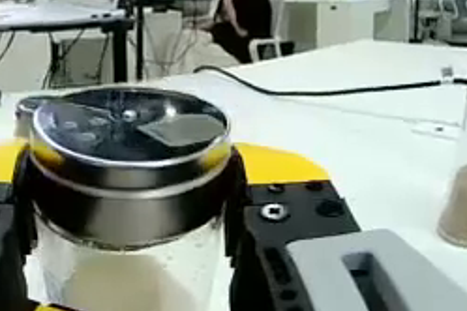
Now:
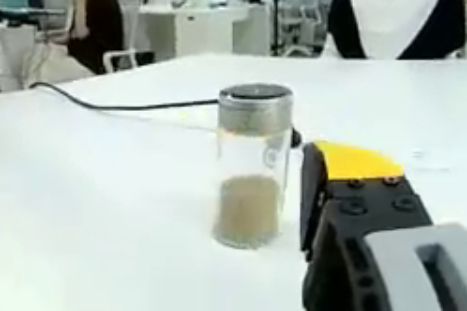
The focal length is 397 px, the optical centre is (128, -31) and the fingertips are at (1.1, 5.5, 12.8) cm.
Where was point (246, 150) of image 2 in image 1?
out of view
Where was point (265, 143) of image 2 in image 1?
out of view
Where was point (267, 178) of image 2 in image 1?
out of view
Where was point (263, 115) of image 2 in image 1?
out of view
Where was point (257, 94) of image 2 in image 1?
out of view
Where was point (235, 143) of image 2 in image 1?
out of view
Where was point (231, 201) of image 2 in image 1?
[465, 192]
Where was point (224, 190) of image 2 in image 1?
[458, 179]
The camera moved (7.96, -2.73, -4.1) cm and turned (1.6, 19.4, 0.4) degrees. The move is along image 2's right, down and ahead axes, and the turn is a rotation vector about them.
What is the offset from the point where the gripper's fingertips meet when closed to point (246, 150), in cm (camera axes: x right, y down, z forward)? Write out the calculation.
Same point in image 1: out of view, so can't triangulate
Depth by eye ≈ 24.0 cm
Right of the camera ≈ 8.0 cm
Down from the camera ≈ 12.3 cm
From the fingertips = (right, down, depth) - fingertips = (8.0, 12.3, 24.0) - (1.1, 5.5, 12.8) = (6.9, 6.8, 11.2) cm
Is that point where the fingertips would close? no
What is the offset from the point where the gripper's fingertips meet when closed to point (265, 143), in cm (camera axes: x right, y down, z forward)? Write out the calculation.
Same point in image 1: out of view, so can't triangulate
Depth by eye ≈ 23.6 cm
Right of the camera ≈ 9.2 cm
Down from the camera ≈ 11.7 cm
From the fingertips = (right, down, depth) - fingertips = (9.2, 11.7, 23.6) - (1.1, 5.5, 12.8) = (8.1, 6.2, 10.8) cm
Is that point where the fingertips would close? no
